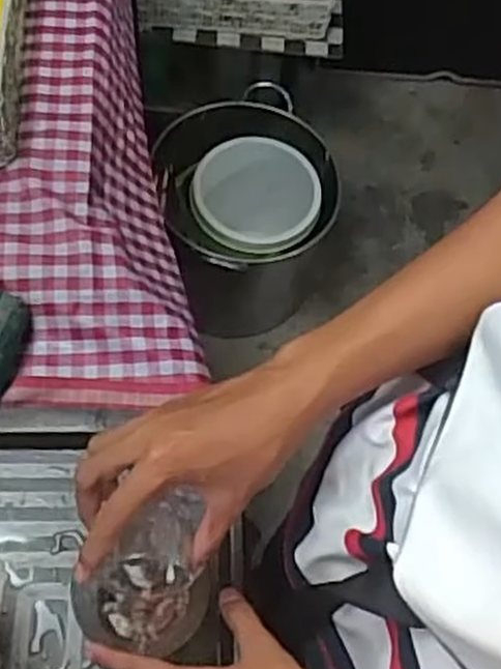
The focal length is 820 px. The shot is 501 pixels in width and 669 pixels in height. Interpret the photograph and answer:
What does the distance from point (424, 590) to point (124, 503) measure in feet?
0.630

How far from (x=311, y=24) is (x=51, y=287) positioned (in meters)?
0.855

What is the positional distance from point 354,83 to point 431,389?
1.560 metres

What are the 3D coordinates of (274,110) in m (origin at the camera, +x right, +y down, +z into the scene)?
(0.044, -0.405, 1.457)

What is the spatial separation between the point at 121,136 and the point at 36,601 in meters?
0.485

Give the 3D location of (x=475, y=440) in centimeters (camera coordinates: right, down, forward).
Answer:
(9.9, 4.6, 37.0)

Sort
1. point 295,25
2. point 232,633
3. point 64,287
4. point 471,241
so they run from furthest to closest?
point 295,25
point 64,287
point 232,633
point 471,241

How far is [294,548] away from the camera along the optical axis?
0.547 meters

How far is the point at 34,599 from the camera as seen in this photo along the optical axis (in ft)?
2.192

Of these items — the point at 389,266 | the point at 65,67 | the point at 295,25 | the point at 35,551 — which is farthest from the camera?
the point at 389,266

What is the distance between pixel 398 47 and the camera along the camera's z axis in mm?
1868

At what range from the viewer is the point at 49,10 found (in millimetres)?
874

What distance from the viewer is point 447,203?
5.911 feet

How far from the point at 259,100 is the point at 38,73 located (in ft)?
2.214

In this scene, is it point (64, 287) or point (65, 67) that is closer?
point (64, 287)

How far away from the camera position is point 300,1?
4.468 feet

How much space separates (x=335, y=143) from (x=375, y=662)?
1473mm

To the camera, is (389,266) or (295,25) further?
(389,266)

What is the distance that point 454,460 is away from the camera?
1.215 ft

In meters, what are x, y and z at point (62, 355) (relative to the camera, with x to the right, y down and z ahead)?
(-0.172, 0.019, 0.751)

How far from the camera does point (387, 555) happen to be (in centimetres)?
43.8

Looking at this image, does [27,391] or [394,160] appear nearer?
[27,391]

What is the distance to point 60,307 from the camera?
0.750 m
